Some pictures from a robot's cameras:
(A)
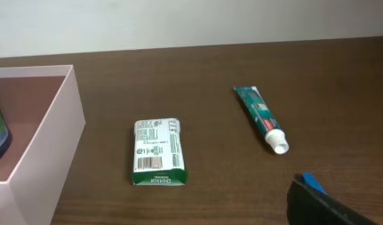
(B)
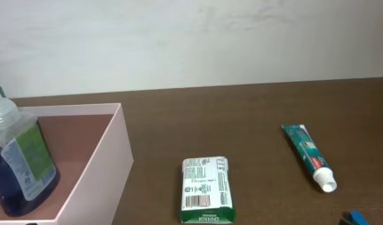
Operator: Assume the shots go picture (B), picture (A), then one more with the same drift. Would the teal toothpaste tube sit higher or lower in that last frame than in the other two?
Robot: Higher
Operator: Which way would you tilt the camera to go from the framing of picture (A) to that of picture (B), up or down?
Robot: Up
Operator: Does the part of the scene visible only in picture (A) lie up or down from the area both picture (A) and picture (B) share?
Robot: Down
